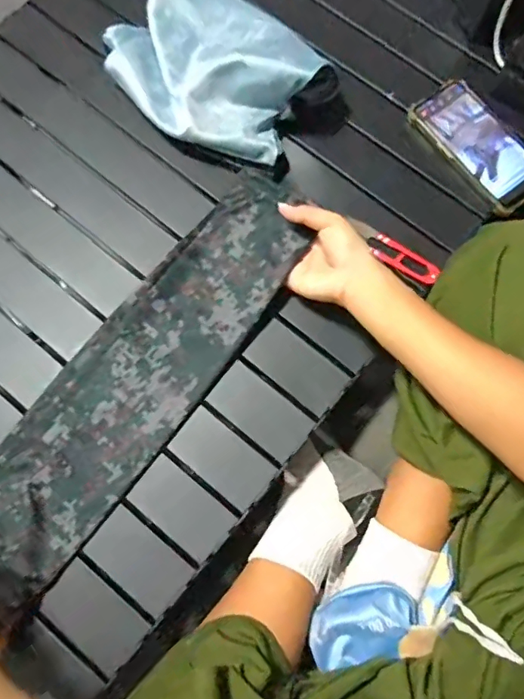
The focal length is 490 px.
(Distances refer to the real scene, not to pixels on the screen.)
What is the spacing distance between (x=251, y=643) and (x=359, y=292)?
0.31 metres

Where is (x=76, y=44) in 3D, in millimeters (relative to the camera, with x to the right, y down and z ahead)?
(-218, -359, 611)

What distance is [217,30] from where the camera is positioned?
0.59 metres

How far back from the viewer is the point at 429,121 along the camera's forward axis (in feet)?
1.85

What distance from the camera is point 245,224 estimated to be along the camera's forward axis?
1.716 ft

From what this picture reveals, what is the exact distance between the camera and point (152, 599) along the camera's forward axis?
16.99 inches

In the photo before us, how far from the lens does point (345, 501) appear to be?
502mm

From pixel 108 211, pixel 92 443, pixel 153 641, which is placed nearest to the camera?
pixel 153 641

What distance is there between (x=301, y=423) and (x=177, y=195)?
286 millimetres

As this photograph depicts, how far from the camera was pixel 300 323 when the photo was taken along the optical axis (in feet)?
1.68

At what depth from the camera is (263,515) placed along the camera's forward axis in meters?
0.49

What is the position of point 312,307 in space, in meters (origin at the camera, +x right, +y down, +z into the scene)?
(0.053, -0.043, 0.514)

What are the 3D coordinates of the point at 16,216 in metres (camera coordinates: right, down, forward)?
(-0.261, -0.141, 0.544)

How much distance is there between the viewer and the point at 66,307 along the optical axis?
1.686 feet

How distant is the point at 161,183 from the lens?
562 mm

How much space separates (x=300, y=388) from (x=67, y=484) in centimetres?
23.7

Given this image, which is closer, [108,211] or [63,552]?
[63,552]

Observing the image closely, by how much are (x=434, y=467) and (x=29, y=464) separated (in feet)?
1.24

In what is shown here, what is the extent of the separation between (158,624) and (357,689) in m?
0.18

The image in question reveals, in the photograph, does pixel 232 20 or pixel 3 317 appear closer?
pixel 3 317

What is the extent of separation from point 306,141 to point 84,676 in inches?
22.18

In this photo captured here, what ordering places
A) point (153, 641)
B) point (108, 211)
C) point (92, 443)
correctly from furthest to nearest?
point (108, 211), point (92, 443), point (153, 641)

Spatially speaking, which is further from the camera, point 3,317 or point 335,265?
point 3,317
